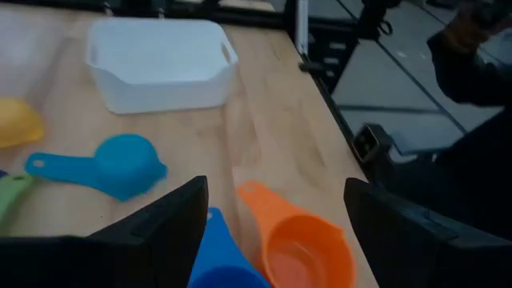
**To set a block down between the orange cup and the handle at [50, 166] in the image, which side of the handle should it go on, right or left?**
right

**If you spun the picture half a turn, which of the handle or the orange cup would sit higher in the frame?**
the orange cup

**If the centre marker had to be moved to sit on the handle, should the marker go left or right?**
left

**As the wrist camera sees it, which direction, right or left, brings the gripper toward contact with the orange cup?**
right

